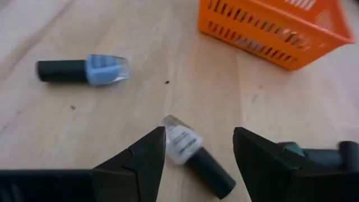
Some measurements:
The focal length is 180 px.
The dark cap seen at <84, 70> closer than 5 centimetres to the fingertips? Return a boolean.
False
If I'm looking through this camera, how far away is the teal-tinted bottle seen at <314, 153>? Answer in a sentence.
The teal-tinted bottle seen at <314, 153> sits 13.7 centimetres from the camera.
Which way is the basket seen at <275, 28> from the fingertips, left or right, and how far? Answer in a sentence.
Measured left/right from the fingertips, the basket seen at <275, 28> sits 8.0 centimetres to the right.
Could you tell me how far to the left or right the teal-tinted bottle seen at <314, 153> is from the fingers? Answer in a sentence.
With respect to the gripper tips, the lateral displacement of the teal-tinted bottle seen at <314, 153> is 9.1 centimetres to the right.
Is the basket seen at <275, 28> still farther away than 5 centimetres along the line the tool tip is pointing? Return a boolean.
True
